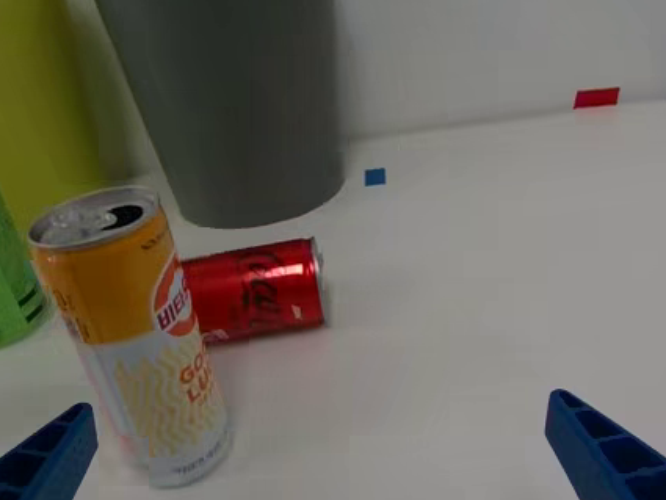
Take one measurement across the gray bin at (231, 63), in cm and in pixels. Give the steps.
True size ≈ 16.2 cm
Edges: (134, 94), (334, 58)
Apparent size = √((334 − 134)² + (94 − 58)²) = 203 px
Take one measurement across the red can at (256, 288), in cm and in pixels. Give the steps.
True size ≈ 5.1 cm
Edges: (249, 248), (264, 332)
Apparent size = √((264 − 249)² + (332 − 248)²) = 85 px
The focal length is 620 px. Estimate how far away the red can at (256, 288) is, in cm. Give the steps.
Depth = focal length × true size / apparent size = 620 × 5.1 / 85 = 37.2 cm
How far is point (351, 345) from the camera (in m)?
0.36
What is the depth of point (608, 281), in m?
0.37
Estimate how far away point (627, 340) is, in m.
0.33
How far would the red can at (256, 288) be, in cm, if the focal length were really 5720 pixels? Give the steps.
Depth = focal length × true size / apparent size = 5720 × 5.1 / 85 = 343.2 cm
